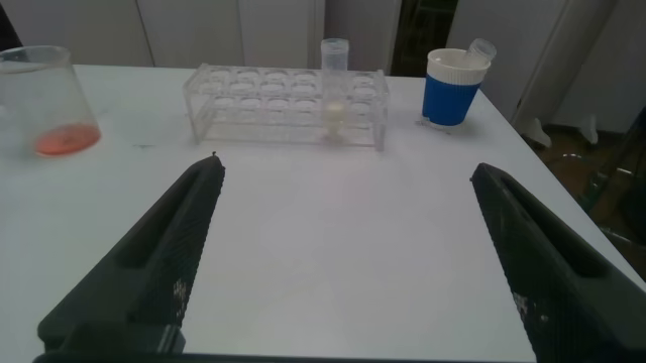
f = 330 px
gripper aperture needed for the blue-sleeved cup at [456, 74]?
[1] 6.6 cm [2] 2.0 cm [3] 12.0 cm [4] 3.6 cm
1
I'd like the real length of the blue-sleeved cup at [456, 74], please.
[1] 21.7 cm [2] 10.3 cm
2
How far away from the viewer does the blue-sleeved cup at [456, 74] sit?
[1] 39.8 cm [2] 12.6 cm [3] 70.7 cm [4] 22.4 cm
1
